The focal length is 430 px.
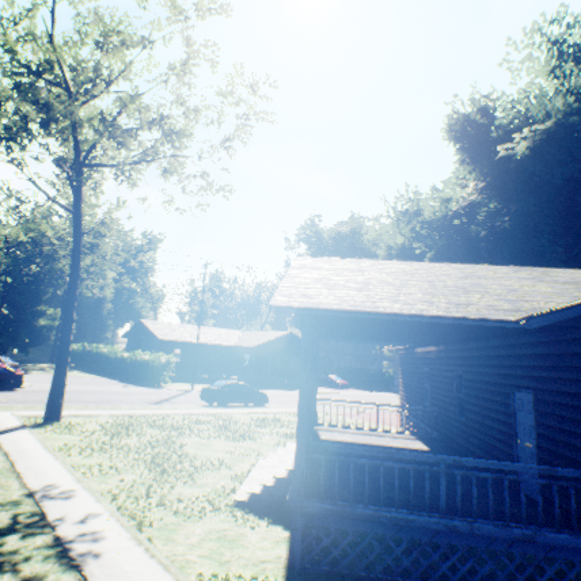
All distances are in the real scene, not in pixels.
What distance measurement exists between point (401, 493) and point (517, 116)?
20.4 m

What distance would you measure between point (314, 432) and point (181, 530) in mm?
7020

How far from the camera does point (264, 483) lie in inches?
430

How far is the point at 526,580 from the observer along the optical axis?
856cm

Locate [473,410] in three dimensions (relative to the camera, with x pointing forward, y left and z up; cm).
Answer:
(1406, -553, -356)

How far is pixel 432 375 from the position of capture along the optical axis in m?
19.3

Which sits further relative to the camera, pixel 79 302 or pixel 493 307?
pixel 79 302

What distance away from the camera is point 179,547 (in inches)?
333

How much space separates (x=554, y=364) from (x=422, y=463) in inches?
203

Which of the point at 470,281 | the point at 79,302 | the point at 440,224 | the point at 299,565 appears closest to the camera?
the point at 299,565

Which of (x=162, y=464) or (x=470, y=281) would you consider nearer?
(x=470, y=281)

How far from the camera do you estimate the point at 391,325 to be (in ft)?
35.2

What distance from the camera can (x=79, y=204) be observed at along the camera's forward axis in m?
19.4

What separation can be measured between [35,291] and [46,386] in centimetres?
3426

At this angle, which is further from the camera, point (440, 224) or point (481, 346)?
point (440, 224)

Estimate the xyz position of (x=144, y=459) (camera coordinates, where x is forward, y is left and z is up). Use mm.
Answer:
(14218, 4679, -5284)

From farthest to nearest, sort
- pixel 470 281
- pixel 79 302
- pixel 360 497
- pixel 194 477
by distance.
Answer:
pixel 79 302
pixel 194 477
pixel 470 281
pixel 360 497

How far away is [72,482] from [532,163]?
22.5 meters

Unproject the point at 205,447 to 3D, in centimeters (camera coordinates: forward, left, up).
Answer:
(1707, 327, -585)

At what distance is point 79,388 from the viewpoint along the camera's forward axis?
32.7m

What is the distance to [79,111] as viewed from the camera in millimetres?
16903

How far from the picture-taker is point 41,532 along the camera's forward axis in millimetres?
8211

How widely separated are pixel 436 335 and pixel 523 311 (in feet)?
16.3
